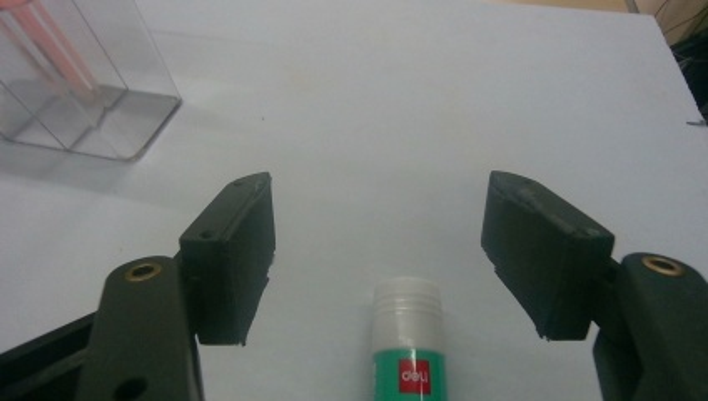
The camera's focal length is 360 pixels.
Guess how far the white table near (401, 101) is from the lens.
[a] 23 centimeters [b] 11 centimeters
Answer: a
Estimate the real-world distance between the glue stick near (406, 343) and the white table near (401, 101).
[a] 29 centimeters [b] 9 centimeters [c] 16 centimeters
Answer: c
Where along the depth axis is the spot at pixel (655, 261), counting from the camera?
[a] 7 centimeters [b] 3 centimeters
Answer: a
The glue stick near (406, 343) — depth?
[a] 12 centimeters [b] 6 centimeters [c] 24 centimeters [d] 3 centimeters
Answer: a
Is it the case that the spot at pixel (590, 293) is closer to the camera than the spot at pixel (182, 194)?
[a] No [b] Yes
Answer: b
